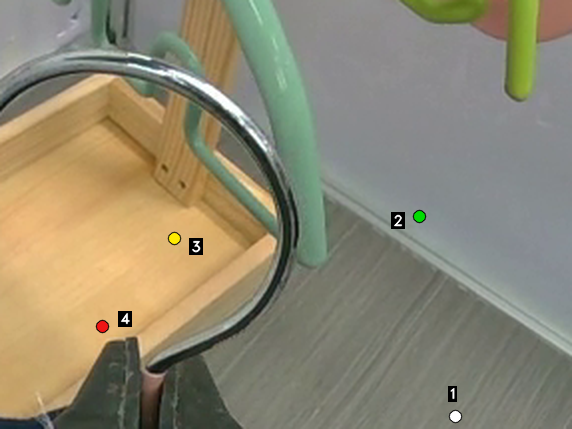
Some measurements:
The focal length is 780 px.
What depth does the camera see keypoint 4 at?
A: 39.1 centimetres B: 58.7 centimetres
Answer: B
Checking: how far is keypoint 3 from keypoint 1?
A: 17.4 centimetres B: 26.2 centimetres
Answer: B
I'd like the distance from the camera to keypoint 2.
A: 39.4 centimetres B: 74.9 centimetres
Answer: B
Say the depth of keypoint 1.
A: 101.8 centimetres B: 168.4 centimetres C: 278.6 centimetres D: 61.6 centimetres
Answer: D
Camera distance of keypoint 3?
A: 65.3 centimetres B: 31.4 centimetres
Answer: A
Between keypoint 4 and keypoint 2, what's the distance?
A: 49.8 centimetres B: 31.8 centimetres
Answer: B
